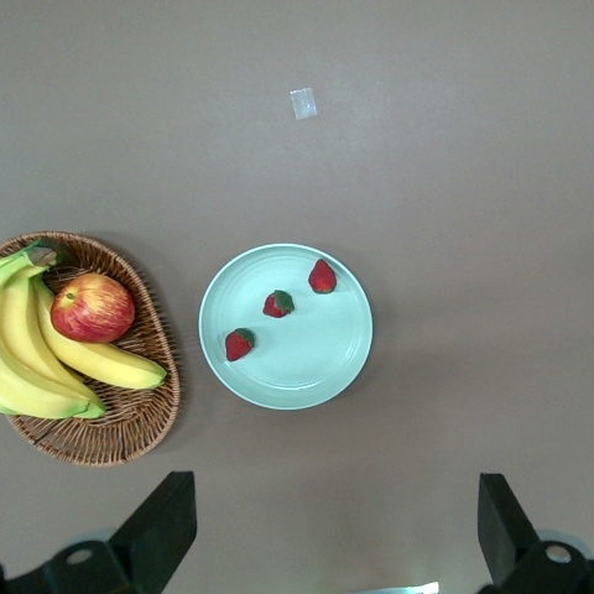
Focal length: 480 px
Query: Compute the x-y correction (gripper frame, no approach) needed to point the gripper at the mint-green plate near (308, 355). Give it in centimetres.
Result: 6.3 centimeters left; 3.8 centimeters down.
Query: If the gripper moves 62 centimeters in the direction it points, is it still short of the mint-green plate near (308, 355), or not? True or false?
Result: False.
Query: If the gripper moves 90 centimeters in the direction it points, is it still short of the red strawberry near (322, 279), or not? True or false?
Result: False.
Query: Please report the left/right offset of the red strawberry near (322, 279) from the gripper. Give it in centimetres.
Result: 4.3 centimeters left.
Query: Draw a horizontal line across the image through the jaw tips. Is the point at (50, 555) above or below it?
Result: Below.
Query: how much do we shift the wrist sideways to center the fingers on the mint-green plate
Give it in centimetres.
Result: 6.3 centimeters left.
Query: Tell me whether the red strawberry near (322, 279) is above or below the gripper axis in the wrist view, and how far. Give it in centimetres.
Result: 5.5 centimeters up.
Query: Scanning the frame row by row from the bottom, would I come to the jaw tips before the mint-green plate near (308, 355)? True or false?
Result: True.
